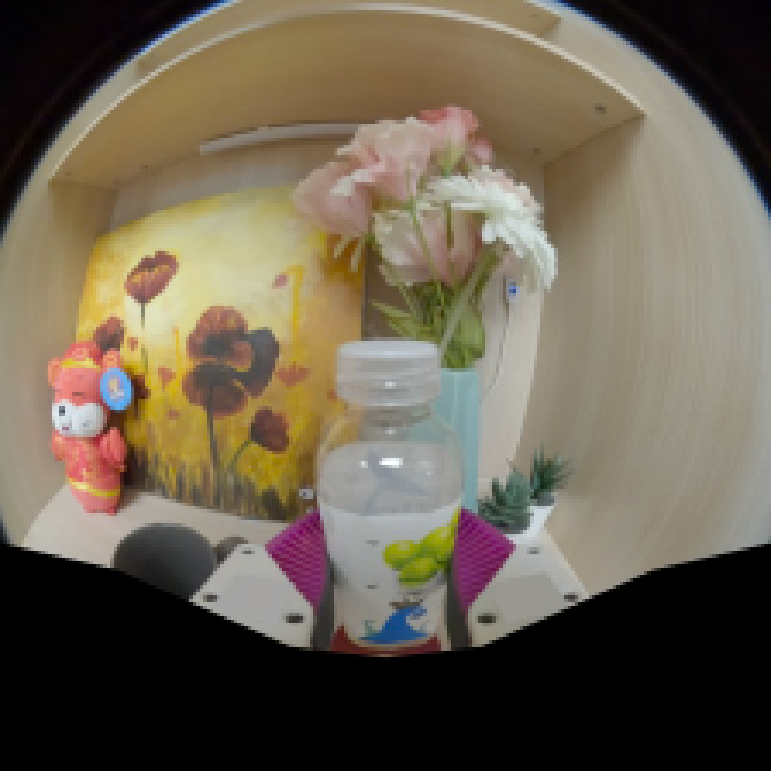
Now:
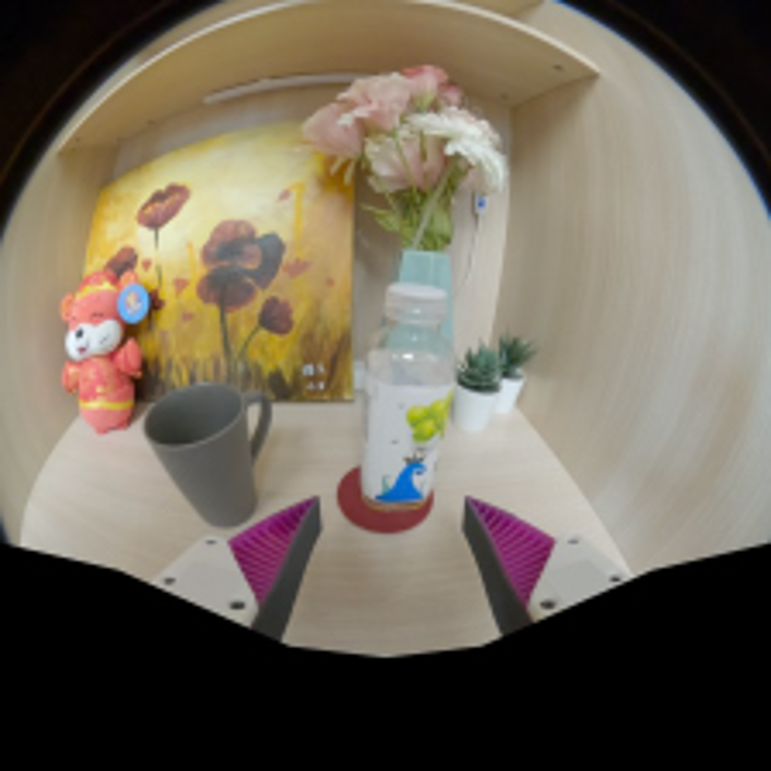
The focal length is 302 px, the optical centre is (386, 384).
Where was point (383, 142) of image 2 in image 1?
[397, 218]
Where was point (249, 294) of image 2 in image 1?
[239, 400]
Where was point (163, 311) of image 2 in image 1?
[149, 401]
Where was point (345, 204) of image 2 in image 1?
[353, 297]
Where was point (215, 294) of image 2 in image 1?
[201, 394]
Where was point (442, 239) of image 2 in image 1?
[471, 352]
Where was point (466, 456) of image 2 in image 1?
hidden
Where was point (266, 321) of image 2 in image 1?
[258, 435]
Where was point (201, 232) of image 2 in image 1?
[188, 317]
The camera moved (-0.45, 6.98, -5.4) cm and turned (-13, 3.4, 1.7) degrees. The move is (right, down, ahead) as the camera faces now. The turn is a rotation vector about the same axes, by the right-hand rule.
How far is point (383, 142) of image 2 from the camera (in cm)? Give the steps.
In image 1: (397, 218)
Lens distortion: too large to triangulate
Depth: about 21.9 cm
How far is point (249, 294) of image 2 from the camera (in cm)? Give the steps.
In image 1: (239, 400)
Lens distortion: too large to triangulate
Depth: about 33.9 cm
